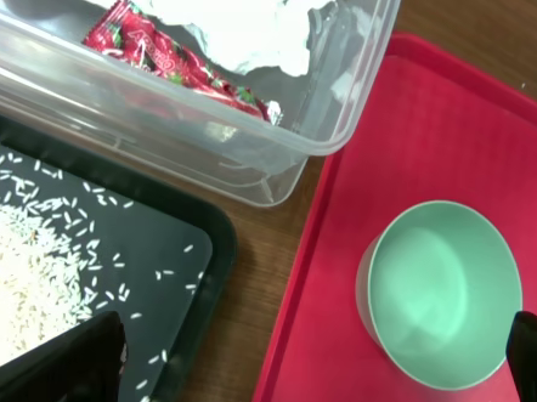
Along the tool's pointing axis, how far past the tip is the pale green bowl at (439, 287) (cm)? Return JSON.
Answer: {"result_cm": 17.1}
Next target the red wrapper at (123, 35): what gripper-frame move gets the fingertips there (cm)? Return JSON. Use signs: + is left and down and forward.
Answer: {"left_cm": 12.6, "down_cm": -5.3, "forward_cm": 19.7}
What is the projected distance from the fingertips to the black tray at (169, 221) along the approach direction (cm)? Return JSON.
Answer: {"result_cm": 14.8}
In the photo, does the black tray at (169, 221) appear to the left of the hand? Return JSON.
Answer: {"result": true}
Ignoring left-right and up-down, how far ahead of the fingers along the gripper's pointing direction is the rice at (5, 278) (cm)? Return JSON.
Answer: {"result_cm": 10.2}
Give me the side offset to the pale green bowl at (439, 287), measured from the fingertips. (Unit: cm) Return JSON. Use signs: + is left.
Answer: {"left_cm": -9.2}
